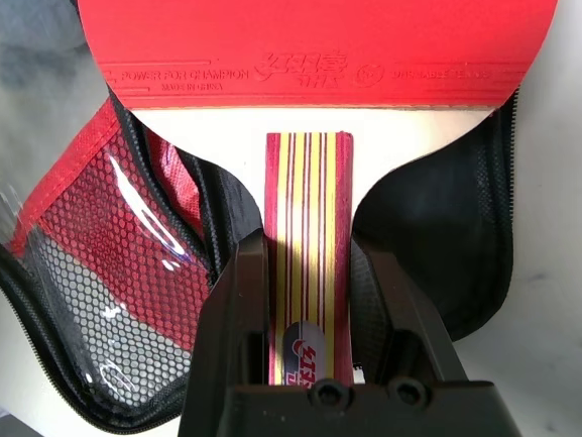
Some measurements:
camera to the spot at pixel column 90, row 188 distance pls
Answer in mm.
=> roughly 181 millimetres
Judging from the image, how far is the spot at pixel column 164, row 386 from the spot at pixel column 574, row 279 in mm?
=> roughly 181 millimetres
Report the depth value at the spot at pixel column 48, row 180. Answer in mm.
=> roughly 192 millimetres
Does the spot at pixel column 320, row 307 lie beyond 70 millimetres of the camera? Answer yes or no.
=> yes
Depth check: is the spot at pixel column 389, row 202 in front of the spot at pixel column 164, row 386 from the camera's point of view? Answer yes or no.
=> yes
